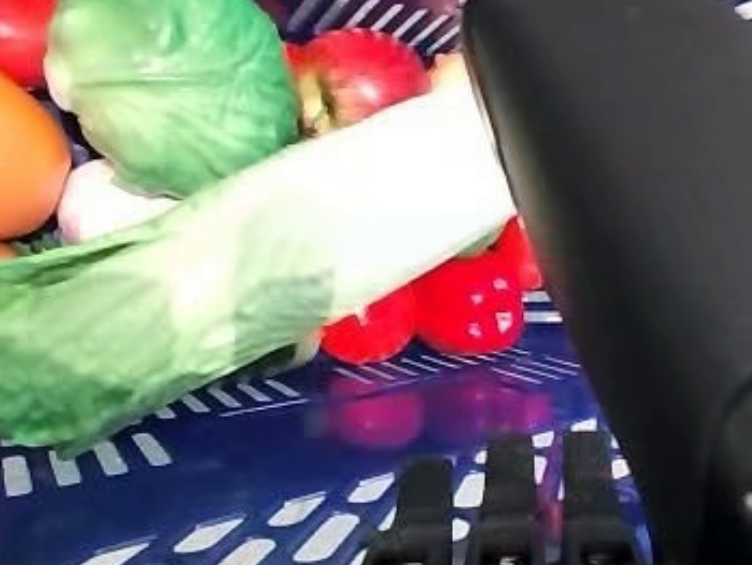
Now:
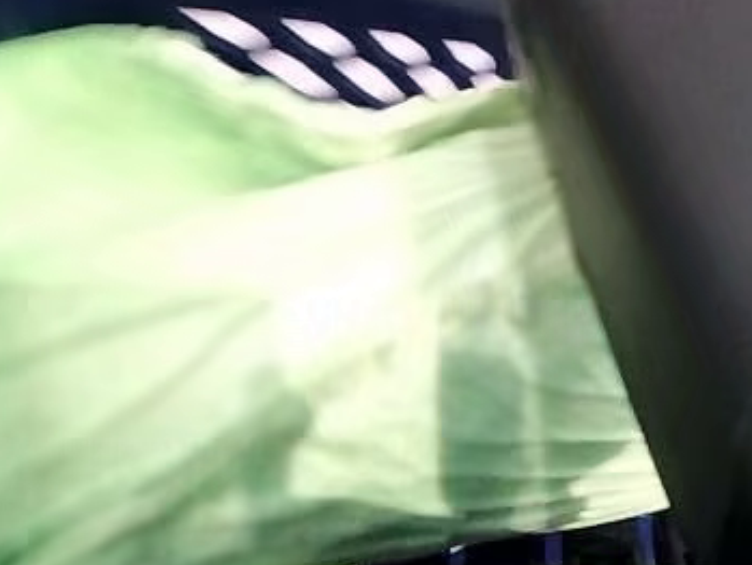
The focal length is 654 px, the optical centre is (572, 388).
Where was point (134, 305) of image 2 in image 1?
out of view
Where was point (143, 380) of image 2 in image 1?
out of view
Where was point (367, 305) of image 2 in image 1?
out of view
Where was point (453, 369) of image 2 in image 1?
out of view
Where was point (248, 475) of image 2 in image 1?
out of view
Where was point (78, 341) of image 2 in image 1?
out of view
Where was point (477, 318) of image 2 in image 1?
out of view
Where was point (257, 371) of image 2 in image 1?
out of view
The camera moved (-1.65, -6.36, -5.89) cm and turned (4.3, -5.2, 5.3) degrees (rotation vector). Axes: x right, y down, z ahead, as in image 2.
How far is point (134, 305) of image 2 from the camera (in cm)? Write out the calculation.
Match in image 1: out of view, so can't triangulate
Depth by eye ≈ 10.2 cm
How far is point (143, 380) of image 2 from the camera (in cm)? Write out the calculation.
Match in image 1: out of view, so can't triangulate
Depth by eye ≈ 10.0 cm
